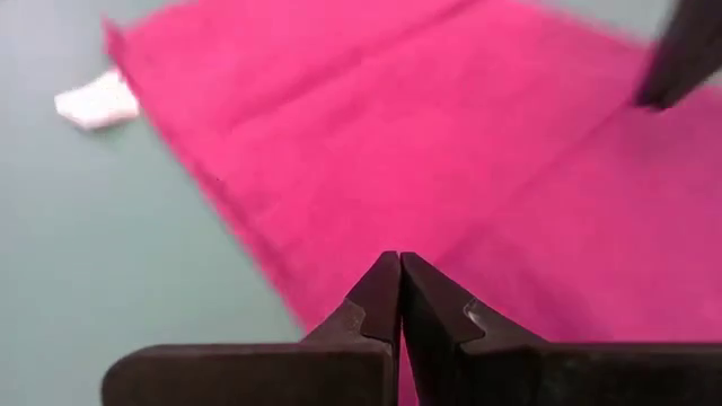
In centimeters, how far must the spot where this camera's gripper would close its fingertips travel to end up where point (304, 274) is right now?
5.2

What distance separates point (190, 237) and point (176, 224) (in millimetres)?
10

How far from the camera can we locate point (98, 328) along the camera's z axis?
0.448 ft

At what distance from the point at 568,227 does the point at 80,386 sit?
7.77 inches

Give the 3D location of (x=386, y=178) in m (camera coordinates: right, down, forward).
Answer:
(0.011, -0.013, 0.175)

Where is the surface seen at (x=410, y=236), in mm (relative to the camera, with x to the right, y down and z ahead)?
(20, 13, 157)

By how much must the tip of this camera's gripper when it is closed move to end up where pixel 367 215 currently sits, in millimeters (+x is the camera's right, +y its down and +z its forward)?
(-9, -15, 54)

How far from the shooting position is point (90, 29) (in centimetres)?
25.5

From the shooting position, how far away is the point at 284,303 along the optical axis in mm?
142

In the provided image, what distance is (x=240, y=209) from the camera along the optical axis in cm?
16.6

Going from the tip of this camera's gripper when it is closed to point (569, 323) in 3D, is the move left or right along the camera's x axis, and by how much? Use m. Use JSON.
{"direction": "right", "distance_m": 0.067}

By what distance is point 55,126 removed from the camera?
0.652 feet

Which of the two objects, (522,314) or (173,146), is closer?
(522,314)

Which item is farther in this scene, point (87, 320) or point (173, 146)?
point (173, 146)

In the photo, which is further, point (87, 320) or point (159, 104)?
point (159, 104)

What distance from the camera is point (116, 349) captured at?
13.2 centimetres

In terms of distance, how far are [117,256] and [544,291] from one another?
0.578 feet

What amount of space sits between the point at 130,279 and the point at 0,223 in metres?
0.074

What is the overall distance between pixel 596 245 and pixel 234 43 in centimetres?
24.0

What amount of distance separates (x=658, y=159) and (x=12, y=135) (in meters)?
0.333

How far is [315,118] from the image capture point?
0.650ft

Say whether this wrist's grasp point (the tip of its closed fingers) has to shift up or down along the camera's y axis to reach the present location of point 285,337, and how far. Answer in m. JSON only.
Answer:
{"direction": "down", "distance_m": 0.030}

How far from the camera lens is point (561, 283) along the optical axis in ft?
0.476

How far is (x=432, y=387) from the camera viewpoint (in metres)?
0.072

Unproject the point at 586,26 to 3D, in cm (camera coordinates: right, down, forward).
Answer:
(14.8, -12.0, 24.1)
